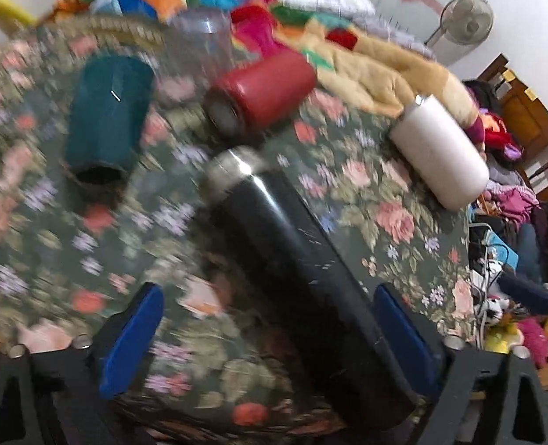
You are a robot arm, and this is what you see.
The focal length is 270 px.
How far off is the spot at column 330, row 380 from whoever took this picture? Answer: It's roughly 14.4 cm from the lens.
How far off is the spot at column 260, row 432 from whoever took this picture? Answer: It's roughly 16.5 cm from the lens.
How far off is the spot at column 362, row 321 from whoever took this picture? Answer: It's roughly 14.5 cm from the lens.
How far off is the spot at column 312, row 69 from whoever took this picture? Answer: It's roughly 23.9 cm from the lens.
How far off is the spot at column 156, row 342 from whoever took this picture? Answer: It's roughly 15.2 cm from the lens.
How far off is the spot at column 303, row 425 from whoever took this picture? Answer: It's roughly 17.4 cm from the lens.
